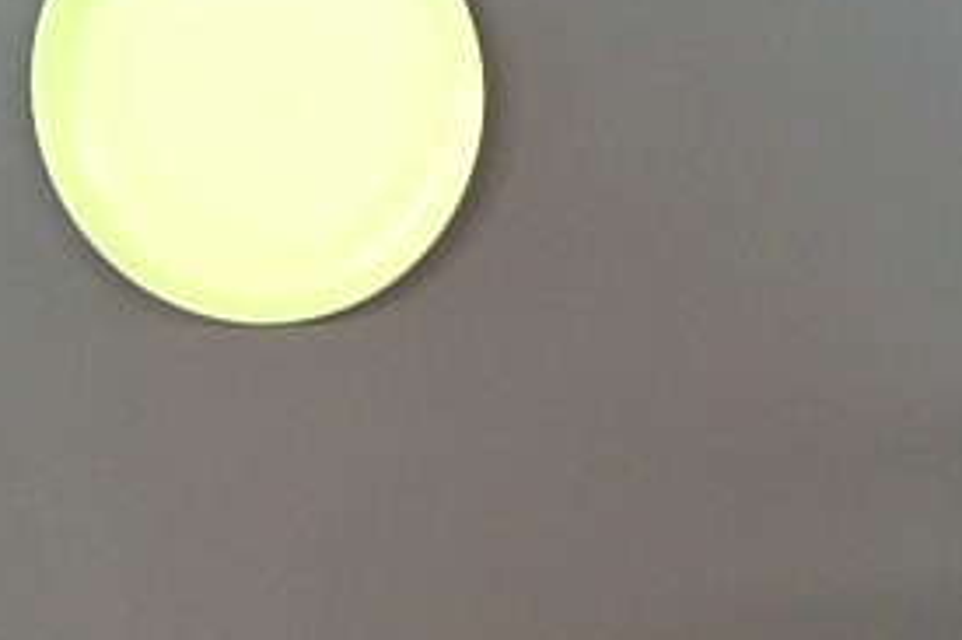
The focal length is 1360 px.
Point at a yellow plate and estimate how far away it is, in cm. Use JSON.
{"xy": [260, 47], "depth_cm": 56.1}
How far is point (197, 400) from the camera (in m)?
0.606
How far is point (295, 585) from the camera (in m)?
0.629
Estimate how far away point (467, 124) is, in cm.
56.1
